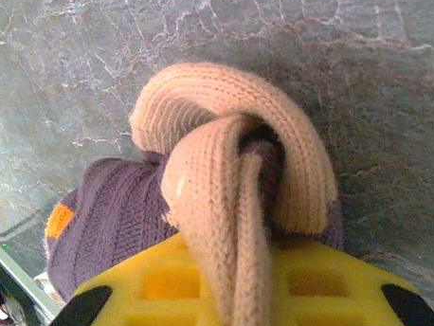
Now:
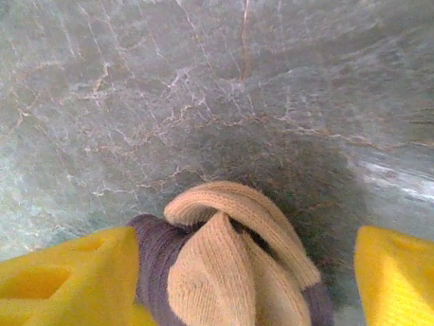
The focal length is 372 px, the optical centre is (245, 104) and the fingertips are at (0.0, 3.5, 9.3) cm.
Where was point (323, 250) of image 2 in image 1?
[370, 241]
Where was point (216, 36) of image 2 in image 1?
out of view
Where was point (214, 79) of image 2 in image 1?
out of view
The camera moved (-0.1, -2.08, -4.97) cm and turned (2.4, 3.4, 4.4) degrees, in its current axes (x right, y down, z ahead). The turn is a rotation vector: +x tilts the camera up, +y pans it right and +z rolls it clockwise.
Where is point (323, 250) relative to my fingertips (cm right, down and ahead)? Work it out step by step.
In image 1: (370, 241)
Lens distortion: small
Corrected for the turn = (370, 241) rotated by (-2.4, -3.4, -4.4) degrees = (358, 247)
Disparity in x = 358 - 323 = 35 px
Pixels from centre = 358 - 245 = 113 px
Depth = (focal length · move right - pixels from centre · move ahead) / disparity = (372 · (-0.1) - 113 · (-4.97)) / 35 = (-37.2 - (-561.61)) / 35 = 524.41 / 35 = 15.0 cm
Right of the camera = (x - centre x) · depth / focal length = (323 - 245) · 15.0 / 372 = 3.1 cm
Down from the camera = (y - centre y) · depth / focal length = (250 - 104) · 15.0 / 372 = 5.9 cm
Offset = (right, down, depth) - fingertips = (3.1, 5.9, 15.0) - (0.0, 3.5, 9.3) = (3.1, 2.4, 5.7) cm
Between the fingers? no
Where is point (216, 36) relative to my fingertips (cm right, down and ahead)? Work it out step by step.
In image 1: out of view, so can't triangulate
Estimated depth ≈ 13.5 cm
Right of the camera = (x - centre x) · depth / focal length = (216 - 245) · 13.5 / 372 = -1.1 cm
Down from the camera = (y - centre y) · depth / focal length = (36 - 104) · 13.5 / 372 = -2.5 cm
Offset = (right, down, depth) - fingertips = (-1.1, -2.5, 13.5) - (0.0, 3.5, 9.3) = (-1.1, -6.0, 4.2) cm
Between the fingers? no
